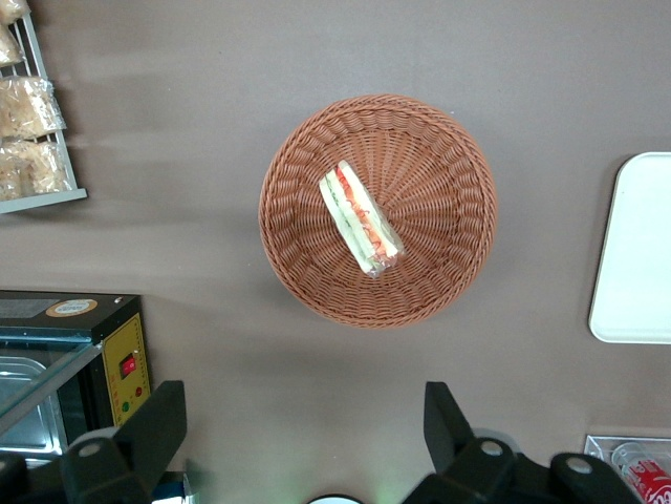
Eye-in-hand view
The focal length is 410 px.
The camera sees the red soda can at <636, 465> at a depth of 58.9 cm.
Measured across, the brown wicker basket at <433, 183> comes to 28.9 cm.
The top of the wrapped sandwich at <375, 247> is 13.0 cm above the table.
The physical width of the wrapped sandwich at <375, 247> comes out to 5.3 cm.
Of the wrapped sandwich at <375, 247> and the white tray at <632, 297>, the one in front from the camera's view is the wrapped sandwich.
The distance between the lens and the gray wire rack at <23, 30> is 51.0 cm.
